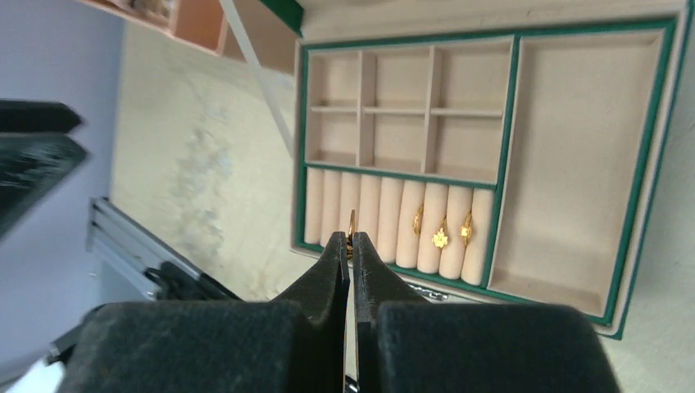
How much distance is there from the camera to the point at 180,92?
43.2cm

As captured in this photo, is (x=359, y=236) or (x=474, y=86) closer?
(x=359, y=236)

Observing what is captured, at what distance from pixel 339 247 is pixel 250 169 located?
295 mm

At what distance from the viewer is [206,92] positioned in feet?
1.340

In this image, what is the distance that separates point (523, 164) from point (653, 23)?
88 mm

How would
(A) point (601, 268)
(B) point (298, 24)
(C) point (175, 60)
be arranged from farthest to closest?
1. (C) point (175, 60)
2. (B) point (298, 24)
3. (A) point (601, 268)

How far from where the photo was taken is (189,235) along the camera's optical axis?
0.462m

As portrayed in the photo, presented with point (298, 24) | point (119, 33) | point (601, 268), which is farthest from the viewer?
point (119, 33)

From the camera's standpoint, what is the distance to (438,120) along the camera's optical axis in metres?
0.235

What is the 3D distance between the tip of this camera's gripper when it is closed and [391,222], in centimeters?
10.5

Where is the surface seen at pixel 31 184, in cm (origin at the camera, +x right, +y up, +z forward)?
(-12.1, 0.7, 13.2)

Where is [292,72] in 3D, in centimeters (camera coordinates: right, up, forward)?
(-6.0, 12.6, 34.3)

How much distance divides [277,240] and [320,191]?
0.128 m

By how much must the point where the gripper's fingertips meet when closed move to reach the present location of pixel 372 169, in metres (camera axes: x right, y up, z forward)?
(0.014, 0.038, 0.101)

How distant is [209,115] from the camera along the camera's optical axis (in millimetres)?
411

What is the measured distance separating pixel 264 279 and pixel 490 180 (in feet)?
0.916

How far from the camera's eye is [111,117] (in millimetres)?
521

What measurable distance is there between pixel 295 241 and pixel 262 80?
0.127 m

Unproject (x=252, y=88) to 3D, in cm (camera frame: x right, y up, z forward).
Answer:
(-10.6, 11.9, 37.2)

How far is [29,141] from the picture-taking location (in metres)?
0.131

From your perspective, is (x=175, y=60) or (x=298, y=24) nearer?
(x=298, y=24)

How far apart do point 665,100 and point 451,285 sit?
148 millimetres

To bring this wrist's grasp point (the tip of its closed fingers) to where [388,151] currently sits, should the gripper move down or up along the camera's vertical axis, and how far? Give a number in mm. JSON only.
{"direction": "up", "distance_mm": 52}

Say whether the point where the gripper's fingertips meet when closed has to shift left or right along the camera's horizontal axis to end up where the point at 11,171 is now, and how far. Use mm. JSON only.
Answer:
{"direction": "left", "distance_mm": 122}

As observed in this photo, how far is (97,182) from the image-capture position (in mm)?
557

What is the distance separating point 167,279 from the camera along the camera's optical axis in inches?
18.85

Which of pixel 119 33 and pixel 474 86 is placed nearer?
pixel 474 86
